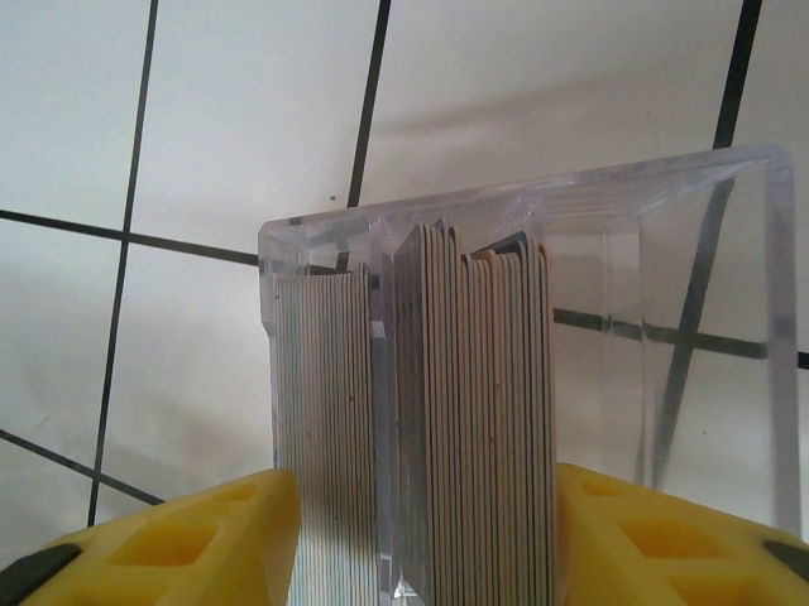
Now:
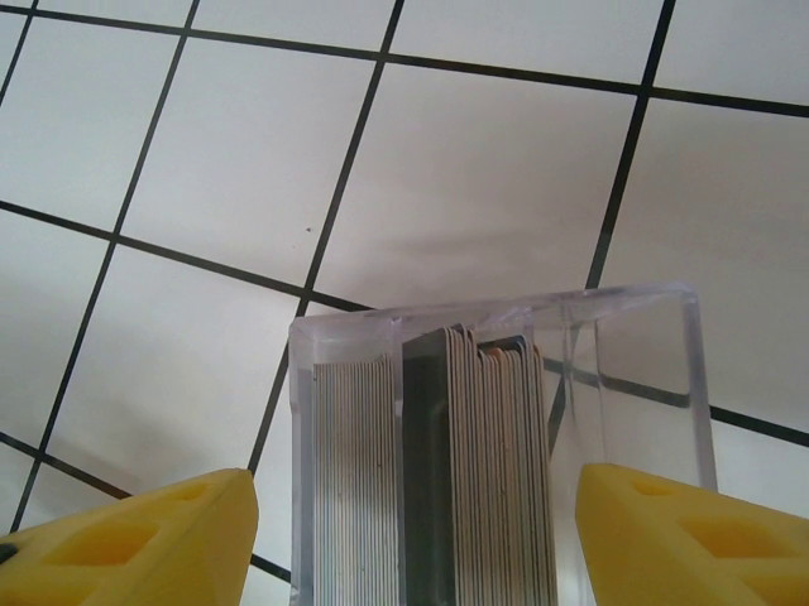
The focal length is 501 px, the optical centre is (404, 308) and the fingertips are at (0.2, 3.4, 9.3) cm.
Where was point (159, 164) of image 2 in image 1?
[156, 126]
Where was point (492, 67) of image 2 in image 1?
out of view
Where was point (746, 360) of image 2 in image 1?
out of view
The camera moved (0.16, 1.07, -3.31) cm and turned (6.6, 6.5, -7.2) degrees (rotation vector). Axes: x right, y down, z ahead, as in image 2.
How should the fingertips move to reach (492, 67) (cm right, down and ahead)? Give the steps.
Same point in image 1: out of view, so can't triangulate
Depth: about 18.7 cm
Right of the camera = (x - centre x) * depth / focal length = (492 - 404) * 18.7 / 501 = 3.3 cm
Down from the camera = (y - centre y) * depth / focal length = (67 - 308) * 18.7 / 501 = -9.0 cm
Offset = (right, down, depth) - fingertips = (3.3, -9.0, 18.7) - (0.2, 3.4, 9.3) = (3.1, -12.4, 9.4) cm
Would the fingertips close on that exact spot? no
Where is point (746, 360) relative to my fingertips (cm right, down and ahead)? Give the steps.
Same point in image 1: out of view, so can't triangulate
Depth: about 15.2 cm
Right of the camera = (x - centre x) * depth / focal length = (746 - 404) * 15.2 / 501 = 10.4 cm
Down from the camera = (y - centre y) * depth / focal length = (360 - 308) * 15.2 / 501 = 1.6 cm
Offset = (right, down, depth) - fingertips = (10.4, 1.6, 15.2) - (0.2, 3.4, 9.3) = (10.2, -1.8, 5.9) cm
Would the fingertips close on that exact spot? no
